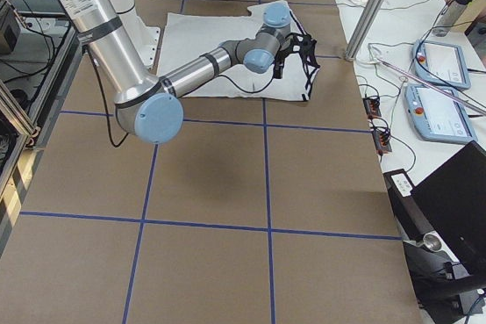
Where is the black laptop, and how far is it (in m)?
(441, 219), 0.933 m
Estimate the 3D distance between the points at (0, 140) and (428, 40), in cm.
249.4
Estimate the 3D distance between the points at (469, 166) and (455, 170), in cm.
4.4
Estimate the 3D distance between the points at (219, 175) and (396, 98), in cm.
91.7
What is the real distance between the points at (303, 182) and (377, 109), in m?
0.561
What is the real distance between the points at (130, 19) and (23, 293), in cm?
101.8
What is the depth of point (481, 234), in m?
0.816
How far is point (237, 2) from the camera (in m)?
1.692
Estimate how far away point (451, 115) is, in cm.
137.7
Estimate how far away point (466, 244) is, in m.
0.889
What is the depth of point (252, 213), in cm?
103.5
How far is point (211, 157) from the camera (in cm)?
115.3
